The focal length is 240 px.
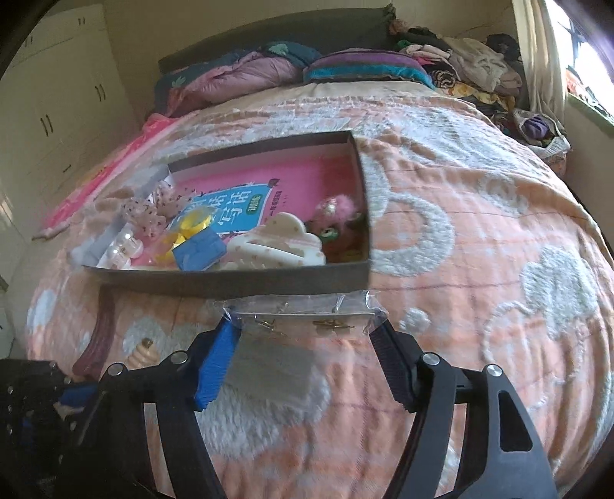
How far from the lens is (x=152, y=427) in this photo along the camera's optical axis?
107 millimetres

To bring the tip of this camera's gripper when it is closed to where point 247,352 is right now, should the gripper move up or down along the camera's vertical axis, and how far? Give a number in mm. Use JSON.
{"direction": "down", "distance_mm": 30}

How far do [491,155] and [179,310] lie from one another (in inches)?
17.82

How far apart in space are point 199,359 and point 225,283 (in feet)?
0.25

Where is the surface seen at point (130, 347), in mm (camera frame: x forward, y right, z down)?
(152, -154, 84)

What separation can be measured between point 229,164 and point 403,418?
35.3 centimetres

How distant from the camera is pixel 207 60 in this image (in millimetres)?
985

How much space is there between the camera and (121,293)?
0.19 meters

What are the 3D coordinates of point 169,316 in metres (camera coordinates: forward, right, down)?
(0.170, -0.114, 0.054)

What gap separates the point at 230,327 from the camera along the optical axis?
10.1cm

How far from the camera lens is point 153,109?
1.05 meters

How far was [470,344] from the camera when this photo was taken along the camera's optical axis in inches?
4.45

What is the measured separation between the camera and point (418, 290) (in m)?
0.15

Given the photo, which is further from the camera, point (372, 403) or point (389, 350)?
point (372, 403)

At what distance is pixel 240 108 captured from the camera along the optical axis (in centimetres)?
77.8

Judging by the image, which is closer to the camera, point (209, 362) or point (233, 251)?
point (209, 362)

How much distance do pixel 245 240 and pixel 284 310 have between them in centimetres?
7.9

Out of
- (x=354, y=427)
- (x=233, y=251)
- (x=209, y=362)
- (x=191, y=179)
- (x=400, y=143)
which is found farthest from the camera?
(x=191, y=179)

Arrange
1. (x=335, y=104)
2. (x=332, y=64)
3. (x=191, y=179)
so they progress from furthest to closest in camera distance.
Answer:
1. (x=332, y=64)
2. (x=335, y=104)
3. (x=191, y=179)

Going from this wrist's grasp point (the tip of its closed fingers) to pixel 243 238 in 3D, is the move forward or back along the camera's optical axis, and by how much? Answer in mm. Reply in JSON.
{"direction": "forward", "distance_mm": 41}

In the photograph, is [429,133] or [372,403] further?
[429,133]

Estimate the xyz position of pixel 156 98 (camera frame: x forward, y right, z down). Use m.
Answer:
(0.987, -0.899, -0.929)

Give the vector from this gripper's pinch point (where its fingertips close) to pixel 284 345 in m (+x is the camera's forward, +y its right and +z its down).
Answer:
(0.014, -0.015, 0.024)

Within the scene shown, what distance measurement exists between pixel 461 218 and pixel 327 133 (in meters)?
0.20

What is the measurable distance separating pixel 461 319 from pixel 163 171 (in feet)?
1.40

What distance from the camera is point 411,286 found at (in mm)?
149

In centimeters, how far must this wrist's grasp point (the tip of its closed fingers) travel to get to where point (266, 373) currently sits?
4.6
